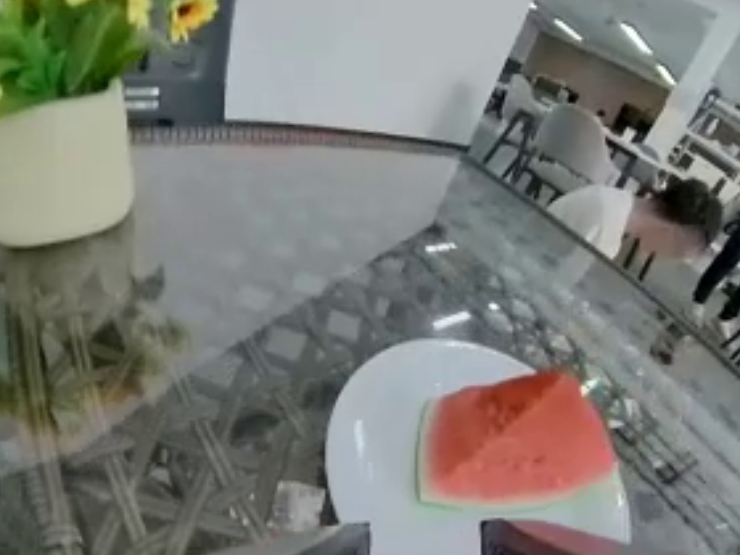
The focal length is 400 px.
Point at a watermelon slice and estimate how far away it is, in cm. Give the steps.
Pixel: (521, 442)
Opposite edges: (418, 467), (601, 424)
Size in the image = √((601 - 418)² + (467 - 424)²) = 188 px
Actual size ≈ 7.8 cm
Depth = focal length × actual size / size in the image = 400 × 7.8 / 188 = 16.6 cm
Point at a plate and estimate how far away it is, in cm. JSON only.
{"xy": [424, 545], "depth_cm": 14.5}
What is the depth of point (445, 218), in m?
0.402
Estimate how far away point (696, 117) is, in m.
3.093
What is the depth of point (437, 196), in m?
0.436
